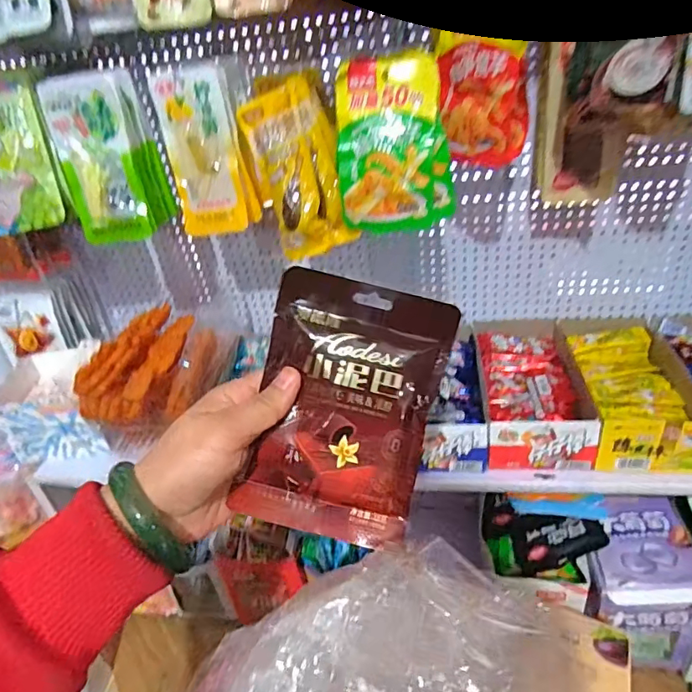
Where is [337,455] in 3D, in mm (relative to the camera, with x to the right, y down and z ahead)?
(-5, 68, 320)

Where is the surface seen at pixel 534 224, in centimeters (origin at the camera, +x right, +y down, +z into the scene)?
(26.3, -17.0, 72.5)

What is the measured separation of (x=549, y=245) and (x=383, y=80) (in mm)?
368

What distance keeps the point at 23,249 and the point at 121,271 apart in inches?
6.23

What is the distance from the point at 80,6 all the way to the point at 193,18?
0.406 feet

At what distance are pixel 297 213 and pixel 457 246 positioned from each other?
11.83 inches

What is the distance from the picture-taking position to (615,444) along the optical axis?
0.576 m

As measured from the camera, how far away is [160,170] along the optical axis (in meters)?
0.637

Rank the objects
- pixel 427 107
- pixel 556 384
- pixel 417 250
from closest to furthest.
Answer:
pixel 427 107 → pixel 556 384 → pixel 417 250

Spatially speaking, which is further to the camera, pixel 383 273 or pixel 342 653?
pixel 383 273

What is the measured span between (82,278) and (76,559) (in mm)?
660

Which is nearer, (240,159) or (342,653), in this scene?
(342,653)

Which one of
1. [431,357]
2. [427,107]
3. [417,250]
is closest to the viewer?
[431,357]

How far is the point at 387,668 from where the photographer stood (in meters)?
0.197

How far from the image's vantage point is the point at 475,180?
2.316 ft

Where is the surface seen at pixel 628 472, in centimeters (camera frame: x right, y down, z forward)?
(32.5, 14.5, 59.7)

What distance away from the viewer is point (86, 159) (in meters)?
0.580

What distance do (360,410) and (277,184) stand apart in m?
0.329

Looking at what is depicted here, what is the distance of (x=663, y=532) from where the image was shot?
0.645 m

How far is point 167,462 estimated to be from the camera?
0.291 meters

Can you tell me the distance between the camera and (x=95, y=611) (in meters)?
0.276

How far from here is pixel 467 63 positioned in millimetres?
528

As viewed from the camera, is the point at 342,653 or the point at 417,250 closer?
the point at 342,653
